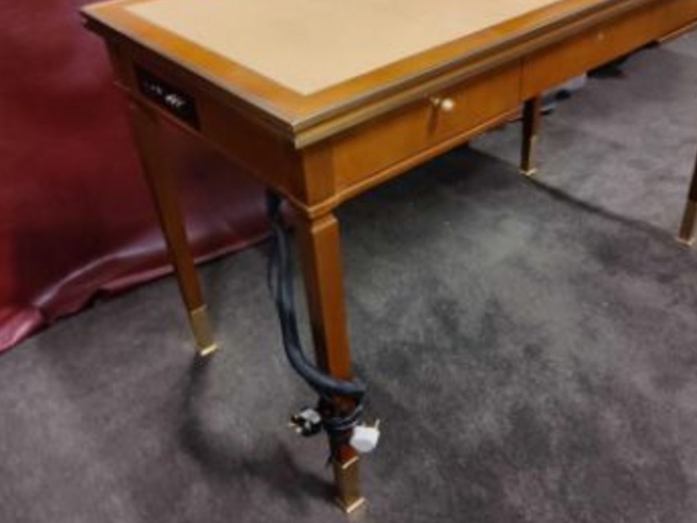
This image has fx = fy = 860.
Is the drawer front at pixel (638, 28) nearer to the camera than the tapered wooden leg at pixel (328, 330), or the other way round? The closer one is the tapered wooden leg.
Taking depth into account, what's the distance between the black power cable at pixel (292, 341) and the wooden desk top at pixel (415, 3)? 0.70 metres or so.
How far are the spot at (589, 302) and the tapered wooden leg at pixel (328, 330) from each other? Approximately 1.05 metres.
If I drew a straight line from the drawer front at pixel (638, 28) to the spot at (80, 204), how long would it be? Approximately 1.50 metres.
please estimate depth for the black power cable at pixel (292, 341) Looks like 1.71 metres.
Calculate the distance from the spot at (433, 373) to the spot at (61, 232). 1.07 metres
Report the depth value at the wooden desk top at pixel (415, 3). Roughly 1.67 metres.
